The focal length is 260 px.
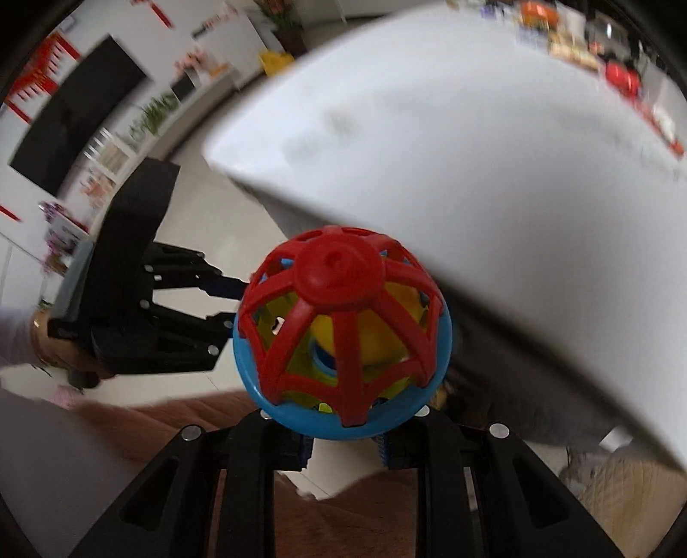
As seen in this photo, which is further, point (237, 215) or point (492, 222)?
point (237, 215)

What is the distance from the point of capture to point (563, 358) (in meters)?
0.109

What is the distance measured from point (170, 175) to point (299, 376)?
11.2cm

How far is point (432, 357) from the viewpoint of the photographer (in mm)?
65

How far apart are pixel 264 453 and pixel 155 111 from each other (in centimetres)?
253.7

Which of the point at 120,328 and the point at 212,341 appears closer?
the point at 120,328

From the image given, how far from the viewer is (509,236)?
0.135 metres

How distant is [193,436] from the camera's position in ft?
0.200

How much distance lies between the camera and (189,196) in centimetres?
153.1

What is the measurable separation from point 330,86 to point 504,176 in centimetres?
22.8

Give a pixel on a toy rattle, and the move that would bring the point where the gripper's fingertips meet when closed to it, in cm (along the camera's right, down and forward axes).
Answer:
(339, 326), offset (-0.2, -3.0, -7.4)

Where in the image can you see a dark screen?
(73, 125)

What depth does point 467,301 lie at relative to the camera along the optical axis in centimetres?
14.2

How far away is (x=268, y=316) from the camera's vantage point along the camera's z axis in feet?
0.239

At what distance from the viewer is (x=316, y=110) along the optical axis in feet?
0.735

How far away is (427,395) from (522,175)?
0.173 m

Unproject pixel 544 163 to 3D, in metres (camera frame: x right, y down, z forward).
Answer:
(0.153, -0.103, 0.140)

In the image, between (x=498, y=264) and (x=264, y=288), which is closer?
(x=264, y=288)

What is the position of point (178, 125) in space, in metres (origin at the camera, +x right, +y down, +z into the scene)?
(-1.510, -1.565, 1.641)

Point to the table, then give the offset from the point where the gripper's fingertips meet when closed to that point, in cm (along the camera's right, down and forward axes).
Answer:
[515,172], offset (12.1, -12.7, 1.6)
